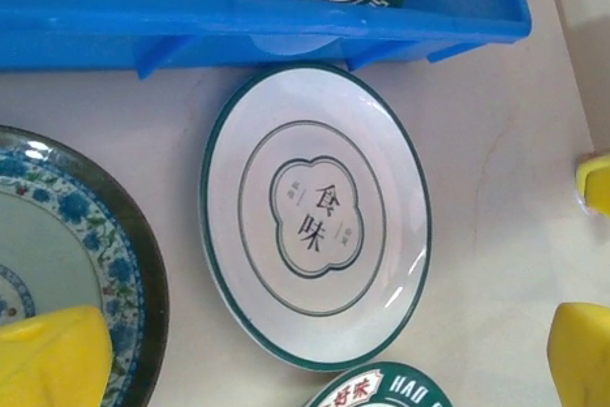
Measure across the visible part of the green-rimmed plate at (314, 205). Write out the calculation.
Physical span ≈ 17.4 cm
Edges: (315, 67), (315, 368)
Span in pixels = 368 - 67 = 301 px
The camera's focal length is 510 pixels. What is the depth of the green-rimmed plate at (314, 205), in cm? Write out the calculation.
Depth = focal length · physical span / span in pixels = 510 · 17.4 / 301 = 29.5 cm
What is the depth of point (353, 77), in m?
0.343
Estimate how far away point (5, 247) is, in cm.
20.2
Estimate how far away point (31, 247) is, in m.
0.208
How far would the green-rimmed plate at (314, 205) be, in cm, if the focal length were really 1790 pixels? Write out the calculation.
Depth = focal length · physical span / span in pixels = 1790 · 17.4 / 301 = 103.5 cm
